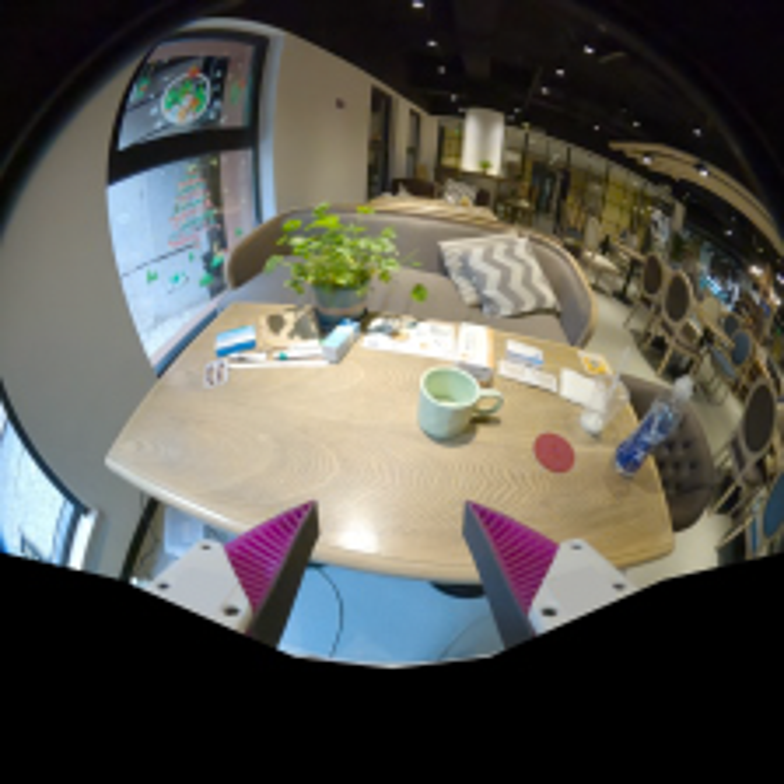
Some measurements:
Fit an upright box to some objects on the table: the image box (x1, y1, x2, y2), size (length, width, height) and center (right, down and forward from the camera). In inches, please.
1. light green mug: [420, 368, 504, 441]; [5.4, 4.4, 3.1]; [4.2, 1.0, 20.4] in

